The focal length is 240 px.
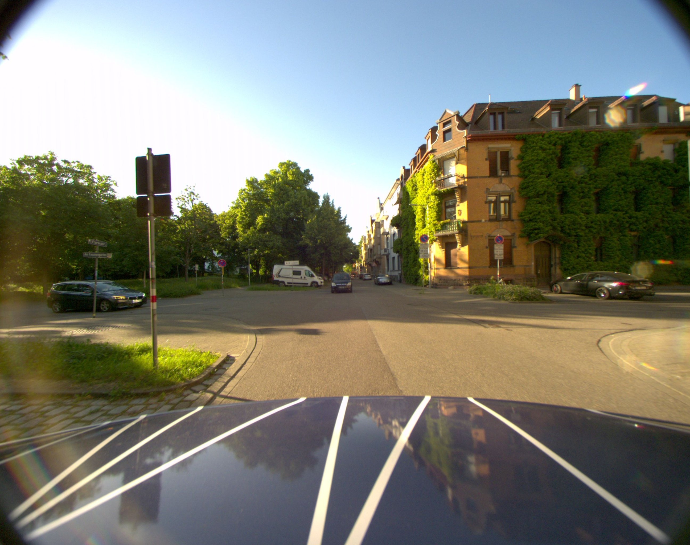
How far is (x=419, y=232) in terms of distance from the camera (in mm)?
22590

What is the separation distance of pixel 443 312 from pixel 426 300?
15.4ft

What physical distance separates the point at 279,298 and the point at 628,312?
1729cm

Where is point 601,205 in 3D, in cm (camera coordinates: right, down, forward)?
(1906, -521, 1812)

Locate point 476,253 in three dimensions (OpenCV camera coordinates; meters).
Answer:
(9.85, -1.61, 18.28)

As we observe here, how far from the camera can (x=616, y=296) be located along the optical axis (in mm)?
11883

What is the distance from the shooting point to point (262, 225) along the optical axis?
2986cm

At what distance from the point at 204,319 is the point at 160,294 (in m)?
12.4

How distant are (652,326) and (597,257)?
1662 centimetres

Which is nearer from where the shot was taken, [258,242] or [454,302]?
[454,302]

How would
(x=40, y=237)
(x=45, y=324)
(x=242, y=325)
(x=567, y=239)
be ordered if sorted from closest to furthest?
(x=242, y=325)
(x=45, y=324)
(x=567, y=239)
(x=40, y=237)

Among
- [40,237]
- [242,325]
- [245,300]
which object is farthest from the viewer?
[40,237]

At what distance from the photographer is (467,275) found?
18.5m

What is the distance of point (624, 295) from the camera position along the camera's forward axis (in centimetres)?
1148

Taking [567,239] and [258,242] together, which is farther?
[258,242]

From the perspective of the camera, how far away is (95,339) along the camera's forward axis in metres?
6.50

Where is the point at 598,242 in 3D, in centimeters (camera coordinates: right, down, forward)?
(1894, -243, 1819)

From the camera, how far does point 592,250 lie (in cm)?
1752

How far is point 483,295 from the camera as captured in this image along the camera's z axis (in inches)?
586

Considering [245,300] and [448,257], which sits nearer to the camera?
[245,300]

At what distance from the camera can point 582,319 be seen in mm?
8296

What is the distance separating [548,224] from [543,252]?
234 cm

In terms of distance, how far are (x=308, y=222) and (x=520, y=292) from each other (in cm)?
2633
